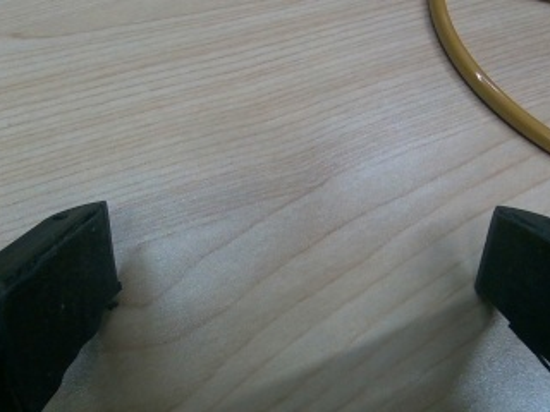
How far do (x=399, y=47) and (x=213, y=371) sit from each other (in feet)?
0.401

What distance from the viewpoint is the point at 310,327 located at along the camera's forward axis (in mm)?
94

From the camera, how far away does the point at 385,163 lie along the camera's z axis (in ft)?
0.374

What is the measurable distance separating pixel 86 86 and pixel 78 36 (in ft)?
0.080

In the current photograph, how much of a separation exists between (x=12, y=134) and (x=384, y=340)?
12.5 cm

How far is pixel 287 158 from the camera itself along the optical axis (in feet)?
0.373

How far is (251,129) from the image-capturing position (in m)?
0.118

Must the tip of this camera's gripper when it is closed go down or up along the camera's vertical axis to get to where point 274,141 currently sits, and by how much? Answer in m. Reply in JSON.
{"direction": "up", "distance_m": 0.028}

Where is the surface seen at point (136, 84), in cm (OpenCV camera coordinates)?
(-4.7, -4.1, 12.4)

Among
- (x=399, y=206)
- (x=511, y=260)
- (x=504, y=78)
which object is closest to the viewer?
(x=511, y=260)

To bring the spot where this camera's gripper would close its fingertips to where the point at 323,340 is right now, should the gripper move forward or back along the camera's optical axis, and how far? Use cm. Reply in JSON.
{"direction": "back", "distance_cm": 2.1}

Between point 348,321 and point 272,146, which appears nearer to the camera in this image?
point 348,321

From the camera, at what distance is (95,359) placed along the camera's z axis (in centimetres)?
8.9

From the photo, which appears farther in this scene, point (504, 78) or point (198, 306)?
point (504, 78)

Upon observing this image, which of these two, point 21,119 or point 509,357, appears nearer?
point 509,357

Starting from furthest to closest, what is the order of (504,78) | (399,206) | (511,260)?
(504,78) → (399,206) → (511,260)

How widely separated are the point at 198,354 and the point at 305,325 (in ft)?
0.089

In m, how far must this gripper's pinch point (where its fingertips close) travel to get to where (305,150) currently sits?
0.025

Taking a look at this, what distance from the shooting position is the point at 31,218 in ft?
0.338

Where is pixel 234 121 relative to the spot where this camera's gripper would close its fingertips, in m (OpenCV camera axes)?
(-0.018, -0.035, 0.005)

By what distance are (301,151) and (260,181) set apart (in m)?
0.016

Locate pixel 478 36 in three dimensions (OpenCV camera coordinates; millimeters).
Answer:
(74, -62, 137)

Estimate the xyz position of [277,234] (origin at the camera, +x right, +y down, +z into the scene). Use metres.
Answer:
(0.001, 0.008, 0.104)

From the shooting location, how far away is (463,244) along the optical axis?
104mm

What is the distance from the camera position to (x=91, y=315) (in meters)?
0.073

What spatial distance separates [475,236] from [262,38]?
9.6 cm

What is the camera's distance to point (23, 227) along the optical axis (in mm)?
102
